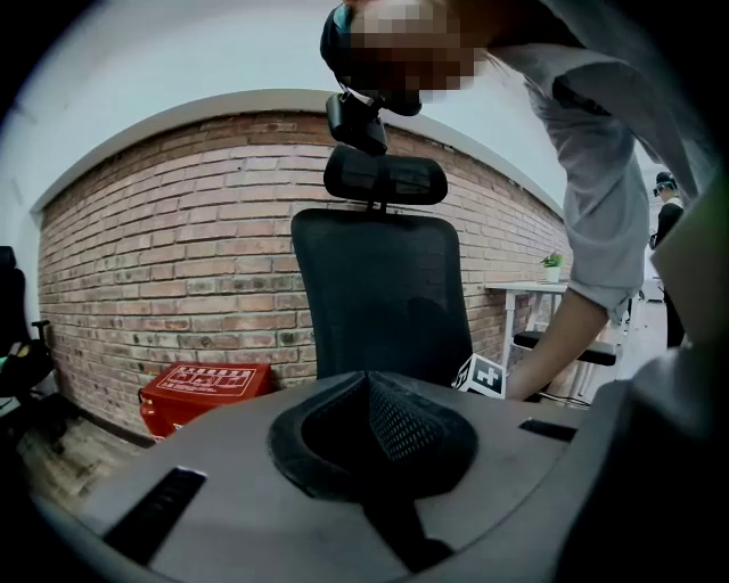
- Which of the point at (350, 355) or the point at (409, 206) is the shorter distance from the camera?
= point at (350, 355)
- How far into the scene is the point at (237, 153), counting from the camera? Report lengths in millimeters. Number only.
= 436
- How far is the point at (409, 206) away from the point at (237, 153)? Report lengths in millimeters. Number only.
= 687
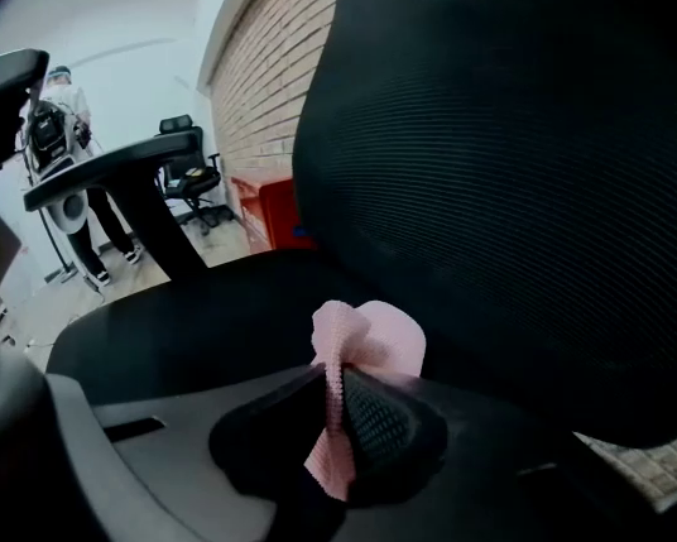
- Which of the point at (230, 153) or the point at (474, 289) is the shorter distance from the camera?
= point at (474, 289)
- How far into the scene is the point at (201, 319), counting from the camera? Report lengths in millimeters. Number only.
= 169
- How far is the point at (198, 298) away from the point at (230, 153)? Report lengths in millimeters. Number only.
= 1590
